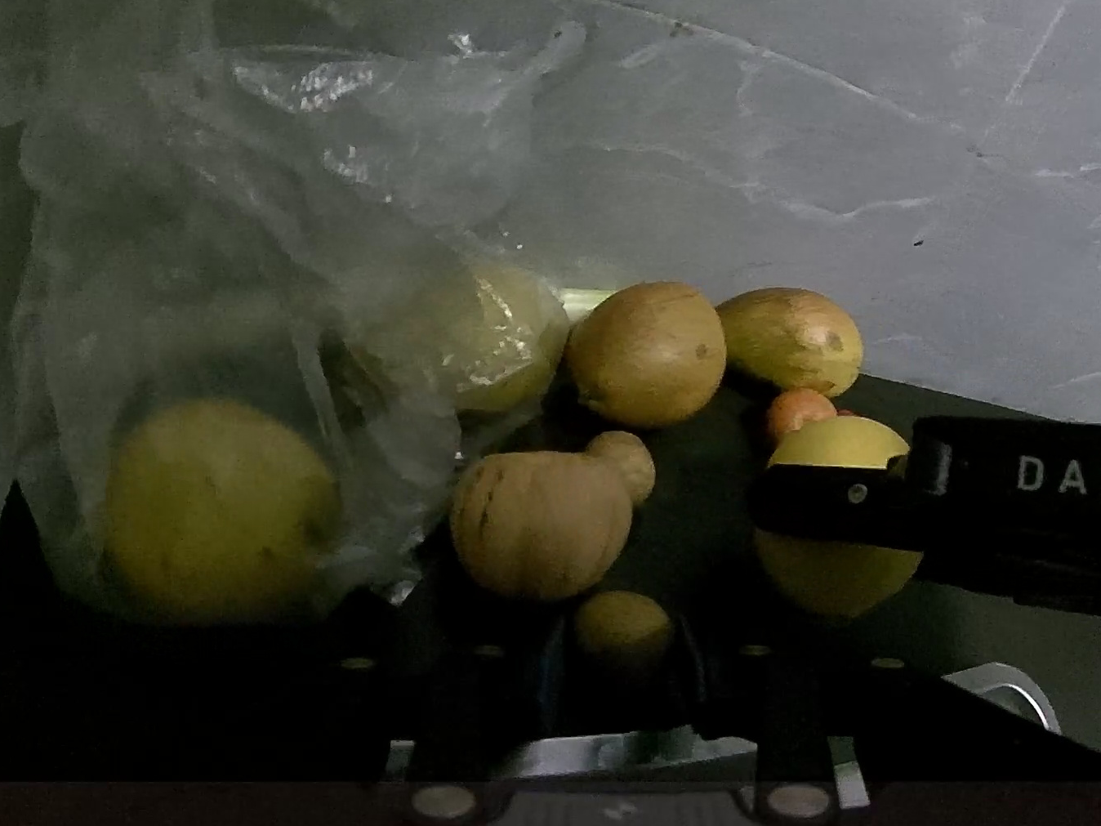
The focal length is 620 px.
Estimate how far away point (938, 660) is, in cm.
21.1
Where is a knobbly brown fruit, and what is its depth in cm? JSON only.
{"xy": [544, 526], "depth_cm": 14.2}
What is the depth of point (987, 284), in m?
0.344
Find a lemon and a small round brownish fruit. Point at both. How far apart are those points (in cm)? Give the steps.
Lemon: pixel (838, 575), depth ≈ 15.8 cm
Small round brownish fruit: pixel (621, 624), depth ≈ 14.1 cm
Gap in the image plane ≈ 5.9 cm
Depth gap = 15.8 - 14.1 = 1.7 cm
Total distance = √(gap in the image plane² + depth gap²) = √(5.9² + 1.7²) = 6.1 cm
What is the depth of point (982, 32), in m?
0.204
